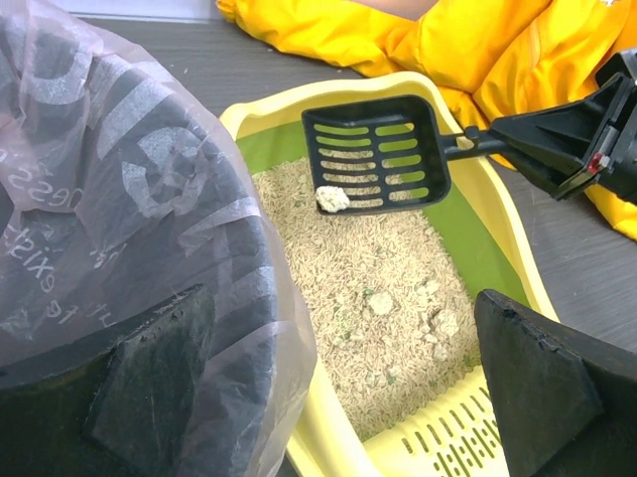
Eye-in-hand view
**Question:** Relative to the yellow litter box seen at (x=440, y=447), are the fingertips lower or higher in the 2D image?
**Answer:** higher

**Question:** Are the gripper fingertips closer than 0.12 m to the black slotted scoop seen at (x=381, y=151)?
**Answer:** no

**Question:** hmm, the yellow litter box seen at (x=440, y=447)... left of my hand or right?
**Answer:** right

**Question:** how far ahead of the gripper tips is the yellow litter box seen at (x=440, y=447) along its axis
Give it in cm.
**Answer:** 0.8

